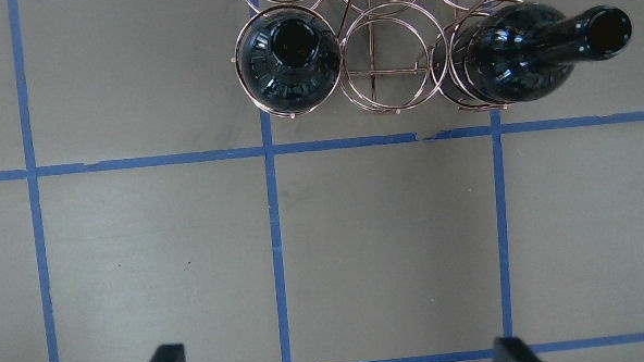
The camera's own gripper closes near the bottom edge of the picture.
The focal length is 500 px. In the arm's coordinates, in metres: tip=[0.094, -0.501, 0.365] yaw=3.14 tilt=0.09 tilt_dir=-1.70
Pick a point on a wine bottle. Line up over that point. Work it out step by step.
Wine bottle: at (511, 58)
Spot straight below the gripper: (307, 218)
Gap right in the picture ≈ 0.139 m
Gap up in the picture ≈ 0.130 m
Picture right, in the arm's axes = (cos(yaw), sin(yaw)) = (cos(3.14), sin(3.14)) = (-1.000, 0.002)
Picture up, in the arm's axes = (-sin(yaw), cos(yaw)) = (-0.002, -1.000)
Move = gap right × picture right + gap up × picture up = 0.139 × (-1.000, 0.002) + 0.130 × (-0.002, -1.000) = (-0.139, -0.130) m
New position = tip + move = (0.094, -0.501) + (-0.139, -0.130) = (-0.045, -0.631) m
Length of the move = √((-0.139)² + (-0.130)²) = 0.190 m
Lined up to begin with (within 0.02 m)? 0.190 ≥ 0.02, so no
